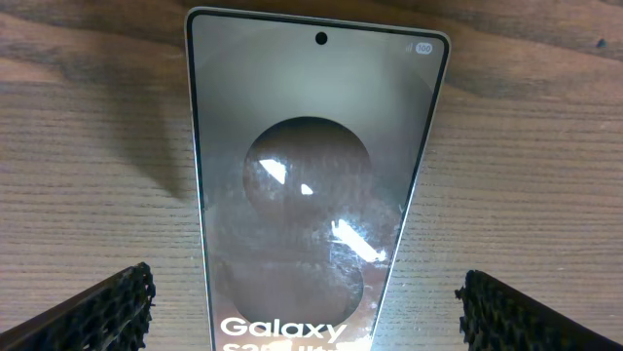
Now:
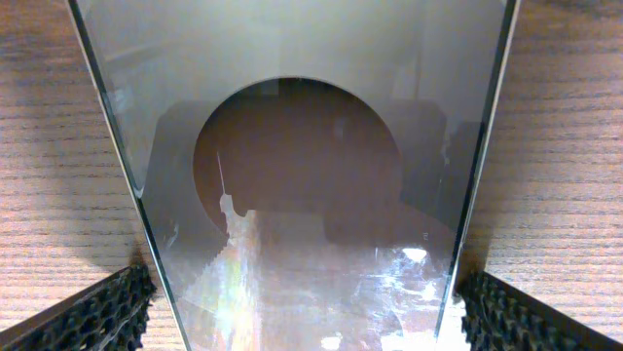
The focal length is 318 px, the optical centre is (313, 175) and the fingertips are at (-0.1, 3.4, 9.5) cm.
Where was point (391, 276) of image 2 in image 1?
[360, 243]
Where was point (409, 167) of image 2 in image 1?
[373, 173]
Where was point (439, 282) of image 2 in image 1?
[389, 248]
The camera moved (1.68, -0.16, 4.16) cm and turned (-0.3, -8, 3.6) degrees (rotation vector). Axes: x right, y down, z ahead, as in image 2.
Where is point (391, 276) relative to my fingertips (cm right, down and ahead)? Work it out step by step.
Match in image 1: (360, 243)
Lens distortion: small
With the camera's turn undone = (360, 243) rotated by (0.3, 8, -3.6) degrees = (411, 239)
Parallax in y = 239 - 276 = -37 px
Pixels from centre = 239 - 175 = 64 px
Depth = (focal length * move down - pixels from centre * move ahead) / parallax = (318 * (-0.16) - 64 * 4.16) / (-37) = (-50.88 - 266.24) / (-37) = -317.12 / (-37) = 8.6 cm
Right of the camera = (x - centre x) * depth / focal length = (391 - 313) * 8.6 / 318 = 2.1 cm
Down from the camera = (y - centre y) * depth / focal length = (276 - 175) * 8.6 / 318 = 2.7 cm
From the fingertips = (right, down, depth) - fingertips = (2.1, 2.7, 8.6) - (-0.1, 3.4, 9.5) = (2.2, -0.7, -0.9) cm
Is that point where the fingertips would close? maybe
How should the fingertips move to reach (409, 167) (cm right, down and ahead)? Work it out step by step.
Match in image 1: (373, 173)
Lens distortion: small
With the camera's turn undone = (373, 173) rotated by (0.3, 8, -3.6) degrees = (420, 166)
Parallax in x = 420 - 409 = 11 px
Pixels from centre = 420 - 313 = 107 px
Depth = (focal length * move right - pixels from centre * move ahead) / parallax = (318 * 1.68 - 107 * 4.16) / 11 = (534.24 - 445.12) / 11 = 89.12 / 11 = 8.1 cm
Right of the camera = (x - centre x) * depth / focal length = (409 - 313) * 8.1 / 318 = 2.4 cm
Down from the camera = (y - centre y) * depth / focal length = (167 - 175) * 8.1 / 318 = -0.2 cm
From the fingertips = (right, down, depth) - fingertips = (2.4, -0.2, 8.1) - (-0.1, 3.4, 9.5) = (2.5, -3.6, -1.4) cm
Is that point where the fingertips would close? no
